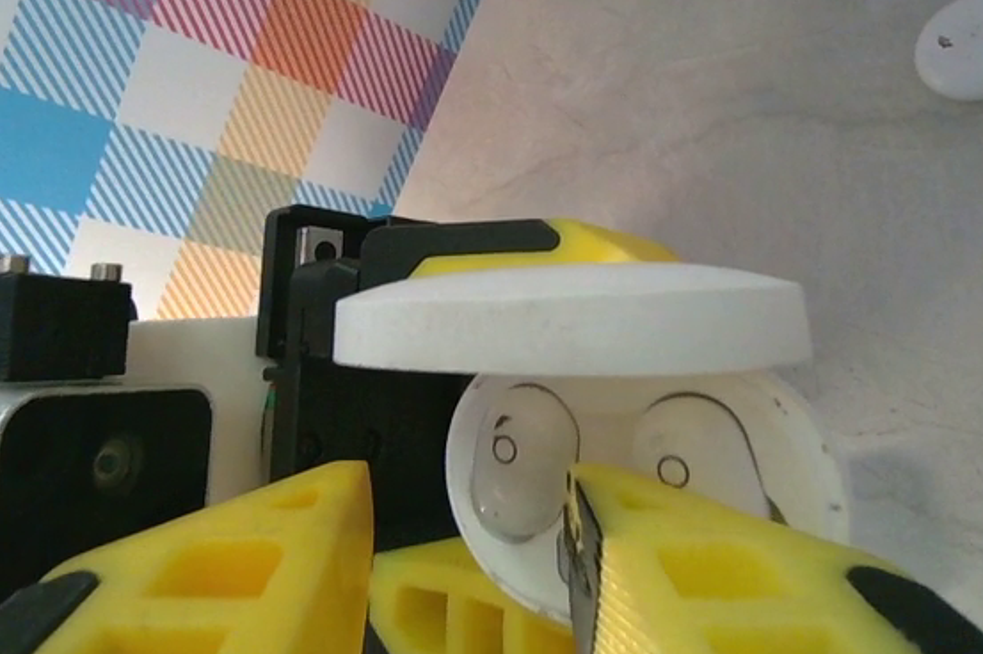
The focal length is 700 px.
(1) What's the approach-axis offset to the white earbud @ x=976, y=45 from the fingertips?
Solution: 10 in
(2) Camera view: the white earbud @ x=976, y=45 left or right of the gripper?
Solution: right
